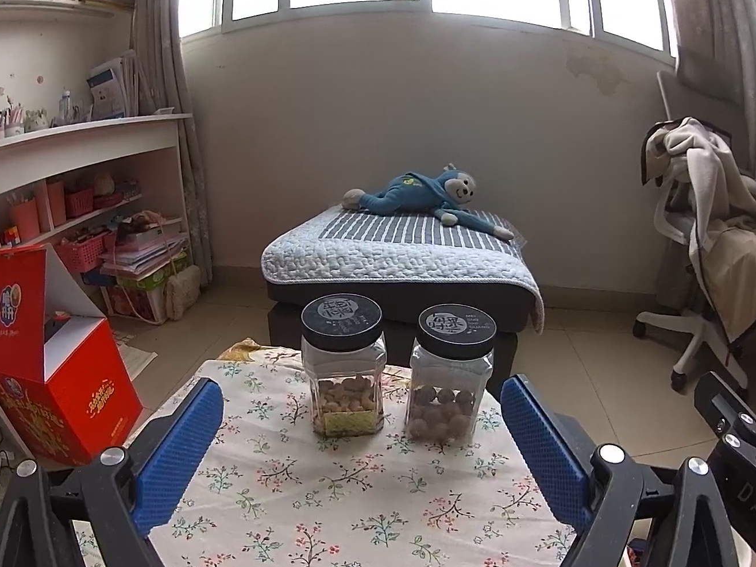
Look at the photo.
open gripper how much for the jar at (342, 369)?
approx. 9.3 centimetres
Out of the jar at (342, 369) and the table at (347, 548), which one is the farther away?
the jar
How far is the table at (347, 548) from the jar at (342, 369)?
approx. 20.1 centimetres
